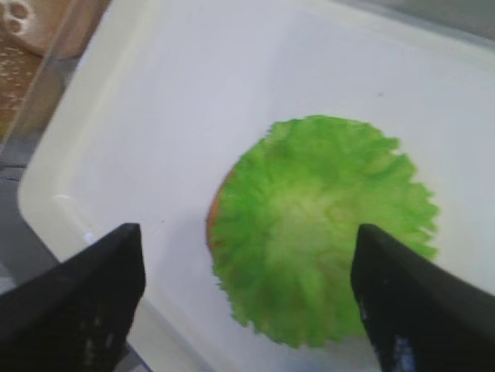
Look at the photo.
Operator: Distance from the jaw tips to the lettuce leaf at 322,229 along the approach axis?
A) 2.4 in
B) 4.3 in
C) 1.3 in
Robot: A)
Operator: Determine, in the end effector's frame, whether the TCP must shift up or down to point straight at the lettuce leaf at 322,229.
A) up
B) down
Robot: B)
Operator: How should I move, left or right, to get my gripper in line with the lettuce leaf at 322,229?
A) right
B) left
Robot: A)
